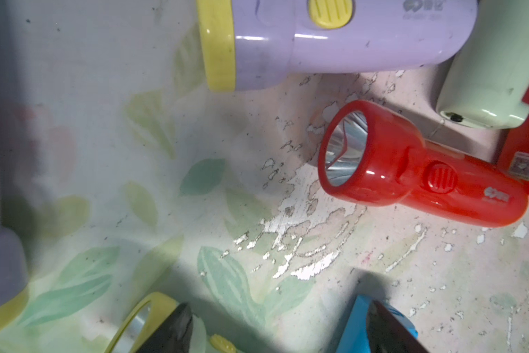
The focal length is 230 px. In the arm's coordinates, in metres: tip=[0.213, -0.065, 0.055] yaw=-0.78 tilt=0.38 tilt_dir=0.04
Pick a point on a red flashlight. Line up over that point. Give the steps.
Red flashlight: pixel (380, 165)
Where the gripper would land: (259, 247)
Offset right in the image ≈ 0.043 m
Offset up in the image ≈ 0.051 m
Image right, in the arm's axes = (cos(yaw), sin(yaw)) = (cos(-0.78), sin(-0.78)) = (0.711, -0.703)
Image up, in the arm's axes = (-sin(yaw), cos(yaw)) = (0.703, 0.711)
Move = offset right · image right + offset up · image up = 0.043 · (0.711, -0.703) + 0.051 · (0.703, 0.711) = (0.066, 0.006) m
Target = tip + move = (0.213, -0.065) + (0.066, 0.006) = (0.279, -0.059) m
Length of the move = √(0.066² + 0.006²) = 0.066 m
Lined up already (within 0.02 m)? 0.066 ≥ 0.02, so no
